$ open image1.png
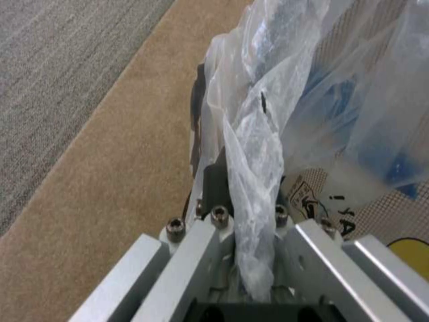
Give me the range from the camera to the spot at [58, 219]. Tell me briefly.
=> About 34.5 cm from the camera.
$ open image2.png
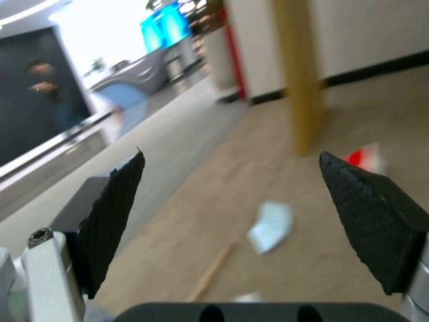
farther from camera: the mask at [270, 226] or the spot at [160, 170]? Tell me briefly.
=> Farther: the spot at [160, 170]
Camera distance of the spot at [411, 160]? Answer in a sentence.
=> The camera is 60.2 cm from the spot at [411, 160].
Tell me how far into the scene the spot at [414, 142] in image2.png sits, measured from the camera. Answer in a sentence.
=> I'd estimate 64.7 cm.
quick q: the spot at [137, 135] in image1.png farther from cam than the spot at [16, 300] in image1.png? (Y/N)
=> Y
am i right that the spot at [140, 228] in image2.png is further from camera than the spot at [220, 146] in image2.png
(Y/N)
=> N
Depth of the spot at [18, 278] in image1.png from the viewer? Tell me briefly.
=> Roughly 30.5 cm from the viewpoint.
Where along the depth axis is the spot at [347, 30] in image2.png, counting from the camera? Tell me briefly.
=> Close to 111.2 cm.
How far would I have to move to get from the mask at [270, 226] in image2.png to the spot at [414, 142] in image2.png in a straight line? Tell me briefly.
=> roughly 48.9 cm
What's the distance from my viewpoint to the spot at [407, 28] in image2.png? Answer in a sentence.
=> The depth is 97.5 cm.
